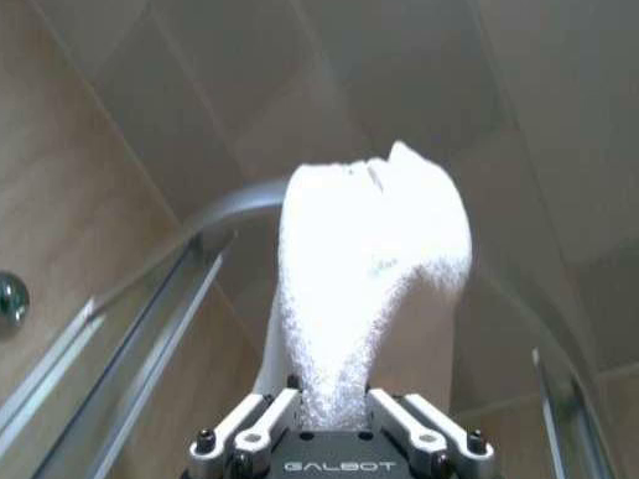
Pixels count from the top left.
The estimated depth of the spot at pixel (x=525, y=246) from the camera is 972 mm.
Relative to the camera, the spot at pixel (x=593, y=250) sits at a depth of 940 mm.
The distance from the camera to the spot at pixel (x=68, y=249) is 911 mm.
The Euclidean distance from the spot at pixel (x=68, y=249) to the spot at pixel (x=422, y=5) measures 869 mm.
In this photo, of the spot at pixel (x=422, y=5) and the spot at pixel (x=488, y=217), the one closer to the camera is the spot at pixel (x=422, y=5).
From where the picture was taken, the spot at pixel (x=515, y=24) is about 800 mm away.
